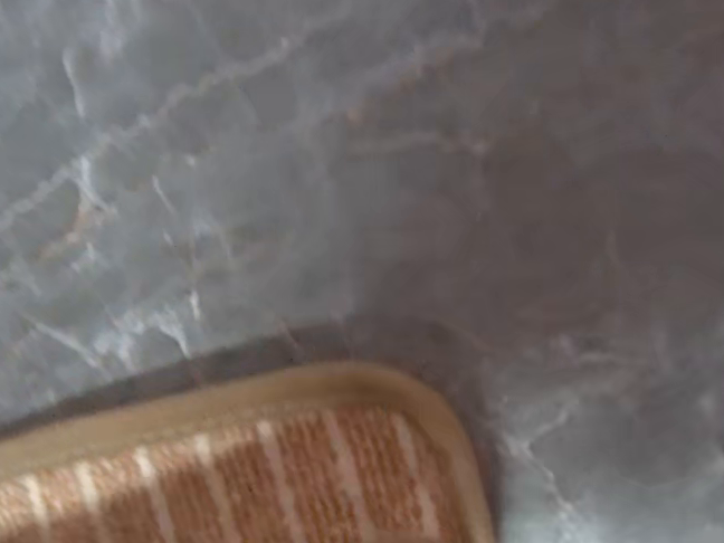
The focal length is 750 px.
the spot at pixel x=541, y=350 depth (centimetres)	13.7
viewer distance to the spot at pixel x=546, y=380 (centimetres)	13.7
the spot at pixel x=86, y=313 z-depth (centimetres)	15.4
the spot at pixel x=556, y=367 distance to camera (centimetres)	13.7
